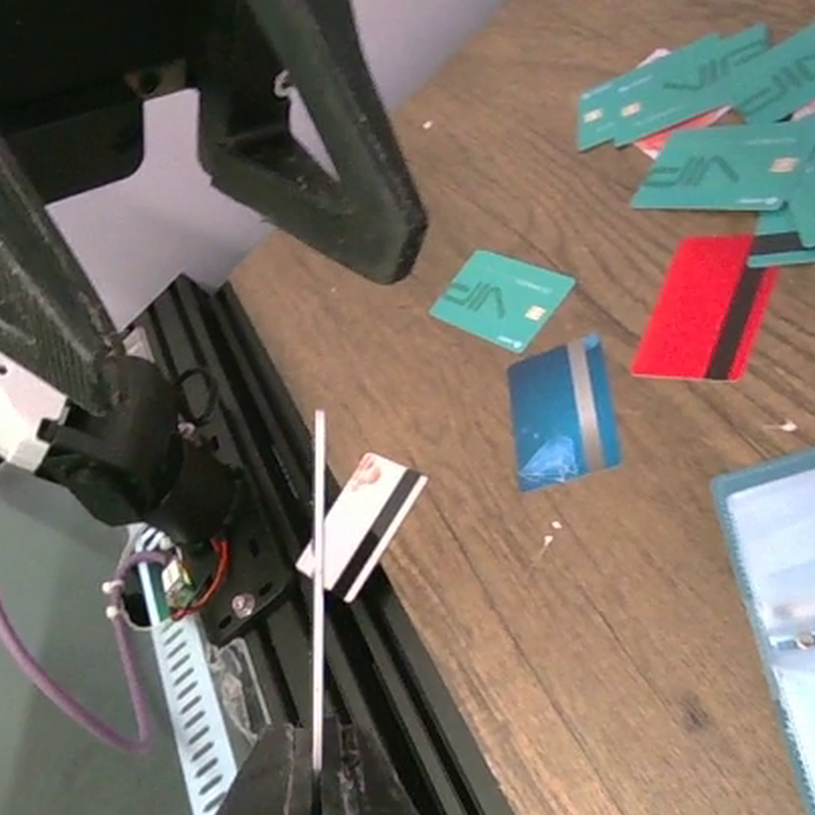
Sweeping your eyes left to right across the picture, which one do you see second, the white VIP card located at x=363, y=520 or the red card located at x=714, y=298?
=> The red card
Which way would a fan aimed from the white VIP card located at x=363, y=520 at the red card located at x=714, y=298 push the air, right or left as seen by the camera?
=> Right
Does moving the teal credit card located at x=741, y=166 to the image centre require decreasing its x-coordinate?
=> Yes
